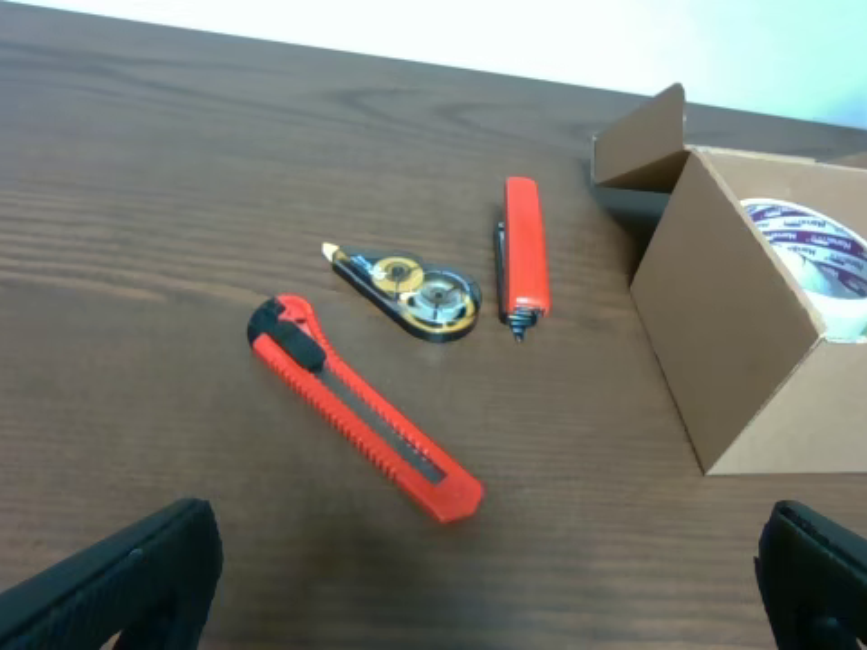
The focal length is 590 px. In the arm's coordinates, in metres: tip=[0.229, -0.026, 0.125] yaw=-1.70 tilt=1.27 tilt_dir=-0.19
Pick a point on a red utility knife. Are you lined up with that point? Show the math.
Red utility knife: at (286, 336)
Where the gripper would land if lowered vertically: below the image
Error right in the image ≈ -0.073 m
Error up in the image ≈ 0.151 m
Image right, in the arm's axes = (cos(yaw), sin(yaw)) = (cos(-1.70), sin(-1.70)) = (-0.129, -0.992)
Image up, in the arm's axes = (-sin(yaw), cos(yaw)) = (0.992, -0.129)
Move = error right × image right + error up × image up = -0.073 × (-0.129, -0.992) + 0.151 × (0.992, -0.129) = (0.159, 0.053) m
Target = tip + move = (0.229, -0.026) + (0.159, 0.053) = (0.388, 0.027) m
Length of the move = √(0.159² + 0.053²) = 0.168 m
Lined up (within 0.02 m)? 0.168 ≥ 0.02, so no
